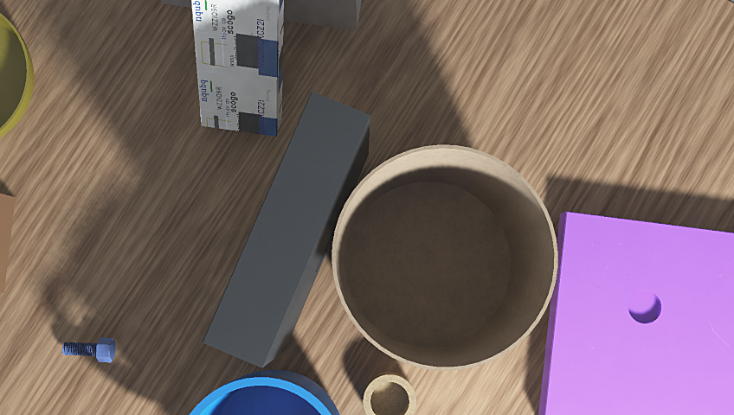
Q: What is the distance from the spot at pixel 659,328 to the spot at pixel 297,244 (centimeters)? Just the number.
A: 23.2
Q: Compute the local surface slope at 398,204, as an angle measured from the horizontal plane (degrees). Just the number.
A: 0
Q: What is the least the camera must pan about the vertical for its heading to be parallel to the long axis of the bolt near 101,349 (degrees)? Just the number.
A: 89
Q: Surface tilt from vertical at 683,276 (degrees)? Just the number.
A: 90
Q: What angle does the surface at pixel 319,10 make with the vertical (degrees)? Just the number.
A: 0
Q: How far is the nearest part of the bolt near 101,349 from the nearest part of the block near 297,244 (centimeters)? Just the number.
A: 7.4
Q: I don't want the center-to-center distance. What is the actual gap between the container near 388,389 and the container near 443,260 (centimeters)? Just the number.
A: 1.6
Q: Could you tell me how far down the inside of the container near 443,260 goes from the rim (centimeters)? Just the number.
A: 10.7
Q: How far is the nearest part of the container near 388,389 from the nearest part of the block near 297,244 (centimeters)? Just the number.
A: 5.3
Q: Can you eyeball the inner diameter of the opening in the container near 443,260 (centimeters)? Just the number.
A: 10.5
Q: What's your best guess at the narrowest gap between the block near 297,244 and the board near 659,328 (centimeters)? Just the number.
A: 12.2
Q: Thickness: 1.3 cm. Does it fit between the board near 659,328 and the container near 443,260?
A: Yes
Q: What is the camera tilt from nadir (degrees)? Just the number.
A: 6
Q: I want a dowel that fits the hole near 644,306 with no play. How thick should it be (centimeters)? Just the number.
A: 2.0
